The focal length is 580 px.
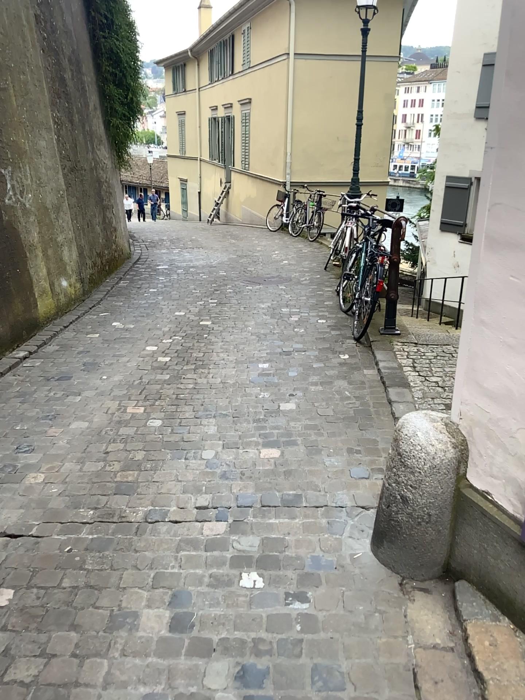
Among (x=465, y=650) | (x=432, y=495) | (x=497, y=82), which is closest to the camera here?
(x=497, y=82)

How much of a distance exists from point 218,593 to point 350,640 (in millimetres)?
471

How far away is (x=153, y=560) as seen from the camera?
7.11 ft

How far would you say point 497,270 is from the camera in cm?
171

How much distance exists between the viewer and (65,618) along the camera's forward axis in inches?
74.9

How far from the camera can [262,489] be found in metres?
2.62

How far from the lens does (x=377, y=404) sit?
3.52 m

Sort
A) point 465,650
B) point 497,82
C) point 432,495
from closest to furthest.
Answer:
point 497,82 → point 465,650 → point 432,495

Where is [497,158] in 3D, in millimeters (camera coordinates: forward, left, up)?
(1652, -673, 523)

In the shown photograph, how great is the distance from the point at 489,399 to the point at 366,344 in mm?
2834

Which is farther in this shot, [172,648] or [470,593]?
[470,593]

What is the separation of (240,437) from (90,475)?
2.64 ft

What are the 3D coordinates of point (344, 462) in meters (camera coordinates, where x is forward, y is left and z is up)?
(2.84, -0.41, -0.59)

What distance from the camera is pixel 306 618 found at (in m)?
1.89

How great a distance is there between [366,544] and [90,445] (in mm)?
1579

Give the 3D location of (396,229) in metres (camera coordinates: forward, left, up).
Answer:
(4.70, -1.09, 0.91)

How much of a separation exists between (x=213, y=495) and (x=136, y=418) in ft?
3.30

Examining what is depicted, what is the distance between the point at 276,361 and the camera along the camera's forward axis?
438cm

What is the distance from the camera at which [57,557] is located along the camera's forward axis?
7.18 ft

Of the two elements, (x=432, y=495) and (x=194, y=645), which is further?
(x=432, y=495)

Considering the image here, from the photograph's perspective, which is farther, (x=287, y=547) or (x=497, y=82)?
(x=287, y=547)

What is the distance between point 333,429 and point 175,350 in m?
1.90

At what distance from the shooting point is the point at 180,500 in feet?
8.38
